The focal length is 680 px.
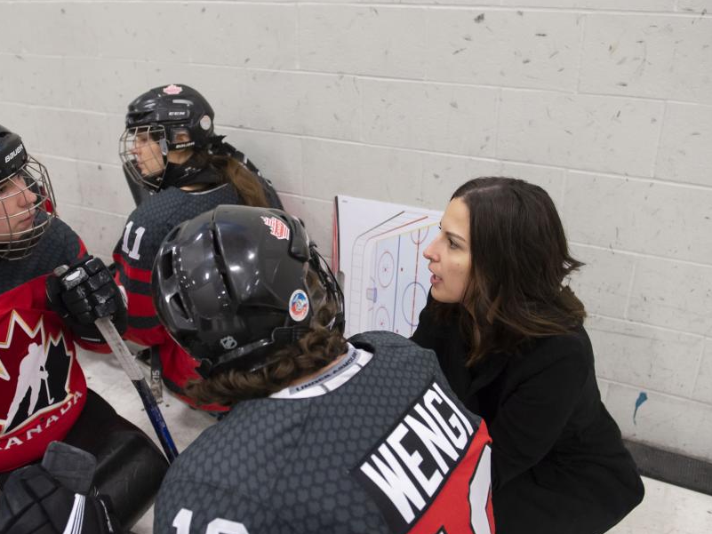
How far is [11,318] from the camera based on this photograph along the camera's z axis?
156cm

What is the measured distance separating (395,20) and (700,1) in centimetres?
85

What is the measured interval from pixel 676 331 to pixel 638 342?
119 mm

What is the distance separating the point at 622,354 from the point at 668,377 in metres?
0.15

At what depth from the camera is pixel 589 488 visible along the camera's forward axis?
66.6 inches

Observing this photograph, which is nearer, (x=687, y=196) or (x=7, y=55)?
(x=687, y=196)

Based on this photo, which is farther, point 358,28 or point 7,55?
point 7,55

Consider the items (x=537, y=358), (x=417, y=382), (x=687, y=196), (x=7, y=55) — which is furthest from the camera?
(x=7, y=55)

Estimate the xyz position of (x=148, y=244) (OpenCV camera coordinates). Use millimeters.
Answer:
(-652, -70, 2086)

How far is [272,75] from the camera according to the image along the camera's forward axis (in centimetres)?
247

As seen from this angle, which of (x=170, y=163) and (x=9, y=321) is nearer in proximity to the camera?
(x=9, y=321)

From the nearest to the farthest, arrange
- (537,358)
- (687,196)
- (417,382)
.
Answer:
(417,382) → (537,358) → (687,196)

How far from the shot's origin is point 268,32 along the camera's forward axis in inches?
94.7

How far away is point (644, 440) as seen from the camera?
2.47m

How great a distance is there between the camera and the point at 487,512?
114 centimetres

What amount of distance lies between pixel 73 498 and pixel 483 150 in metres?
1.61

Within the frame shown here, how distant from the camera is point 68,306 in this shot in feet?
5.33

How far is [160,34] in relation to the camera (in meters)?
2.62

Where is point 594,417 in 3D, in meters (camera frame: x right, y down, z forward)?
(0.57, 0.36, 1.68)

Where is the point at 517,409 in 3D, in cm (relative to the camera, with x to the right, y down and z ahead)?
(36, 32, 155)

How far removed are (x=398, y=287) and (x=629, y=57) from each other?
3.64 feet

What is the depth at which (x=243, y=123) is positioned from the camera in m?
2.62

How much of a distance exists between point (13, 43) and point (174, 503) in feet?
9.32
